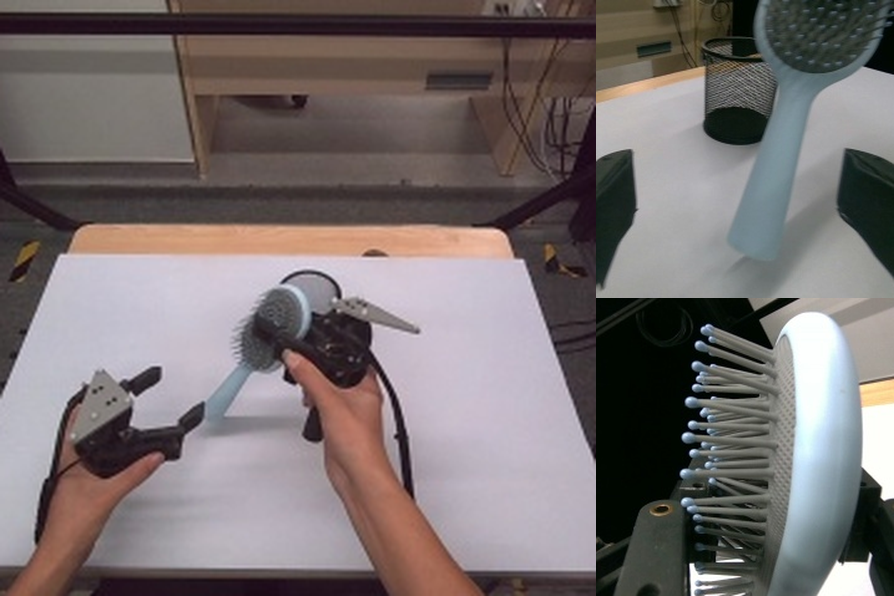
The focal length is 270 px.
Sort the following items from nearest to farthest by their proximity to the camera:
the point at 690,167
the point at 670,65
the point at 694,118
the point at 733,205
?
1. the point at 733,205
2. the point at 690,167
3. the point at 694,118
4. the point at 670,65

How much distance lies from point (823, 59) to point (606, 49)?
1.417m

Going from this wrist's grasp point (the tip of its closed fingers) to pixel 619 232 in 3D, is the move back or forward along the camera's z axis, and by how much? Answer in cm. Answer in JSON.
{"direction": "back", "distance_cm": 3.5}

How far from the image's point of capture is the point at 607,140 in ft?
0.951

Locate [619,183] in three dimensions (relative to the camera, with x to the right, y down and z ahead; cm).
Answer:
(-3.8, 1.0, 7.7)

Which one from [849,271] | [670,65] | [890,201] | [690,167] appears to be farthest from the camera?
[670,65]

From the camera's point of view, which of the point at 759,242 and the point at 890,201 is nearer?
the point at 890,201

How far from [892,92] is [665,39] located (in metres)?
1.318

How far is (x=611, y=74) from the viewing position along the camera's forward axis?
1.954 meters

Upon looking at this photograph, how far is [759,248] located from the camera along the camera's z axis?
15.0 centimetres

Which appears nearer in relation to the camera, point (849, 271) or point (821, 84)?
point (821, 84)

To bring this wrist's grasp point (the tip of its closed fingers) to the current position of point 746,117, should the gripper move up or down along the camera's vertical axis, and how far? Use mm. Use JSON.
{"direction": "up", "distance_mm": 42}

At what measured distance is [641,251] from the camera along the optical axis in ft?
0.600

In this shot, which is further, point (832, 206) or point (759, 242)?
point (832, 206)

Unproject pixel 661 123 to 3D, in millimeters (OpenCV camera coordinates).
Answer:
(-107, -33, 333)

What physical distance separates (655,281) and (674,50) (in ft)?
5.161

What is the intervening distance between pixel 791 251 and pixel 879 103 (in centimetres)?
31.8

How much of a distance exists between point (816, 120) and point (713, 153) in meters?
0.155

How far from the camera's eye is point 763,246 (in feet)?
0.494

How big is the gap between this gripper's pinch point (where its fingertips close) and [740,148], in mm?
188

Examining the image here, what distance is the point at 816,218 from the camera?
0.229 metres

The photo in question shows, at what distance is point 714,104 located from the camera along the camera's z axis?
296 mm

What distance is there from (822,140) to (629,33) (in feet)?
4.381

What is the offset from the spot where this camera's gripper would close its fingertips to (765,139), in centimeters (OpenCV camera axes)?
(1.8, -1.3, 5.2)

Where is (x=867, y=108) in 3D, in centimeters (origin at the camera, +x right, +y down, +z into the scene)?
(17.4, -5.8, 41.4)

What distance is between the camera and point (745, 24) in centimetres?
143.0

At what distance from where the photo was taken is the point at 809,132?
1.130 ft
